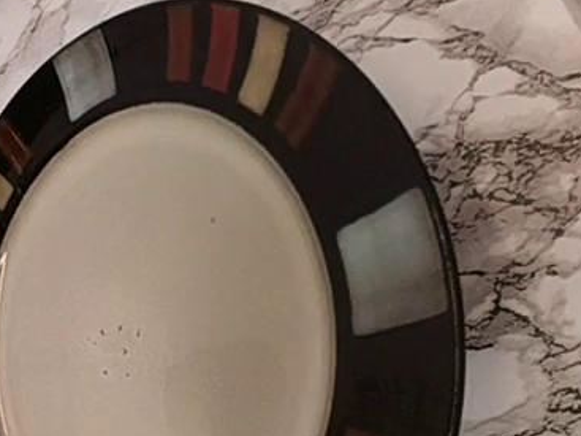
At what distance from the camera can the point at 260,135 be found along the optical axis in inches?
6.07

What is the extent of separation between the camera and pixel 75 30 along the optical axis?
0.265 meters

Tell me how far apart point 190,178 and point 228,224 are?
0.022m

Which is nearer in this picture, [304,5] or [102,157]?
[102,157]

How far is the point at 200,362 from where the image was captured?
0.519 feet

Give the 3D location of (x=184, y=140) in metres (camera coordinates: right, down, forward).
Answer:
(-0.034, -0.025, 0.173)

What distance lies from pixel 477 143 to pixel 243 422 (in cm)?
11.8

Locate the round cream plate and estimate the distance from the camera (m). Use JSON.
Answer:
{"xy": [160, 343], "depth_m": 0.166}

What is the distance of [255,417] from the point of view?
14.5cm

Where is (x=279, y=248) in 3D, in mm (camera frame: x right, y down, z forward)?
(-3, 8, 150)

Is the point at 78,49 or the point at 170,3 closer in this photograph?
the point at 170,3

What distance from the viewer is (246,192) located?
158mm

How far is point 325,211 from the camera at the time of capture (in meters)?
0.138

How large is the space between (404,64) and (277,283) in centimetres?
9.8

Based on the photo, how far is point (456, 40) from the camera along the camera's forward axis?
18.9 centimetres

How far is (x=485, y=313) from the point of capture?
0.166m

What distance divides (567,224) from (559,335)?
3.6 cm
